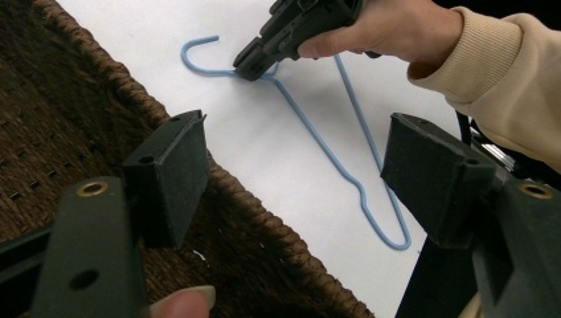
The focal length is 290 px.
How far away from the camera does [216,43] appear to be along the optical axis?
315 mm

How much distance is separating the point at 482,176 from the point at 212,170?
3.29 inches

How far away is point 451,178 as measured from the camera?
0.254ft

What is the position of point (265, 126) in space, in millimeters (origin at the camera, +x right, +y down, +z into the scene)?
(-15, -32, 283)

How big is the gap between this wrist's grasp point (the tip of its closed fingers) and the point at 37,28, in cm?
13.7

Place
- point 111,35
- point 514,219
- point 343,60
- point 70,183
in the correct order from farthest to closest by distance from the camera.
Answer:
point 343,60
point 111,35
point 70,183
point 514,219

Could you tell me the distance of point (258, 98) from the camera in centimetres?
29.8

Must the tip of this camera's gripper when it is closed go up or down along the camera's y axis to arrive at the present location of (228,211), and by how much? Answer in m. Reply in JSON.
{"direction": "down", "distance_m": 0.026}

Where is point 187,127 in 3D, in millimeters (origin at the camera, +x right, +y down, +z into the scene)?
(-30, -10, 91)

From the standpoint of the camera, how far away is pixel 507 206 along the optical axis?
66 mm

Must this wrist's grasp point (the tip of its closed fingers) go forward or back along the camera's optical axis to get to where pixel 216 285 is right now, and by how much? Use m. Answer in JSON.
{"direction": "forward", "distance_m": 0.085}

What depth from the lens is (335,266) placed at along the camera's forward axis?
237 mm

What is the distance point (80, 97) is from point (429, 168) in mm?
183

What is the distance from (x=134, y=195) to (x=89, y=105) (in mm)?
113

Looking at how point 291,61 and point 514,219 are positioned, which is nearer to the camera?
point 514,219

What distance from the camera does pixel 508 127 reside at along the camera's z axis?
0.276 metres

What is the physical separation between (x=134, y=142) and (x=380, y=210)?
0.758 ft

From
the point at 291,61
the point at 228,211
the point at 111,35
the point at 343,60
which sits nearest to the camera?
the point at 228,211

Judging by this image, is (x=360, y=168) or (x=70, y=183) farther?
(x=360, y=168)

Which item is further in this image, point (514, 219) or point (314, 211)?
point (314, 211)

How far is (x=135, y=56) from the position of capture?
269mm

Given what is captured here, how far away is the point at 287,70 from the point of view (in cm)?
33.5

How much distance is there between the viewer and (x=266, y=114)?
292 mm

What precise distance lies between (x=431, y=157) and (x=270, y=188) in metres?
0.176

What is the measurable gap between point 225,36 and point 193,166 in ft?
0.901

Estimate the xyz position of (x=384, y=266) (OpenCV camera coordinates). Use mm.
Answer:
(92, 96, 255)

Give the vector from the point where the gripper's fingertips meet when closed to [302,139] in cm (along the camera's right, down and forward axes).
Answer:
(1.7, -1.5, 18.5)
